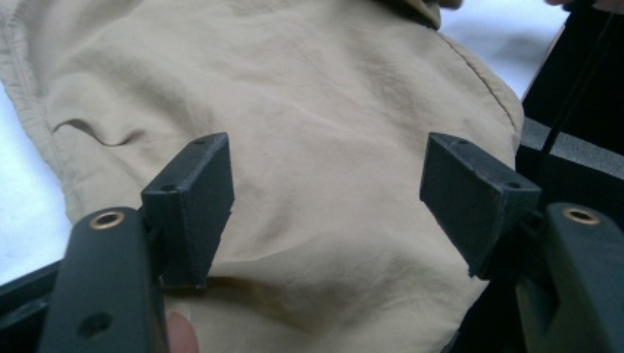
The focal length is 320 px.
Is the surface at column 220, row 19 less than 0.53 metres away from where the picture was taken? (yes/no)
yes
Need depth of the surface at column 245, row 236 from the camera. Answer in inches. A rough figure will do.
about 6 inches
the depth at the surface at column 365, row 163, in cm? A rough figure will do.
about 19 centimetres
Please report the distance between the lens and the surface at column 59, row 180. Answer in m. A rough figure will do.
about 0.15 metres
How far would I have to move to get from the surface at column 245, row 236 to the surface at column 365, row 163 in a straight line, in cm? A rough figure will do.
about 8 centimetres
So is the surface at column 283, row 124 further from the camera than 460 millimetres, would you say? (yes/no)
no
